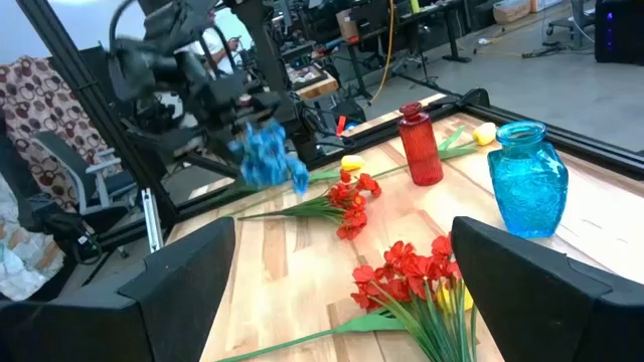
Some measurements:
What depth does the camera see pixel x=559, y=150 at?
Answer: Approx. 1.6ft
depth from camera for pixel x=395, y=107
Answer: Approx. 12.2ft
Pixel x=338, y=157 nearer to the lens than pixel x=500, y=102? Write 1 for yes and 0 for no.
Answer: 1
Assess if pixel x=477, y=211 is at a larger distance from the camera than pixel x=23, y=43. Write 1 for yes and 0 for no.
Answer: 0
Between pixel x=500, y=102 and pixel x=559, y=150, what's the distance?
Answer: Approx. 8.8ft
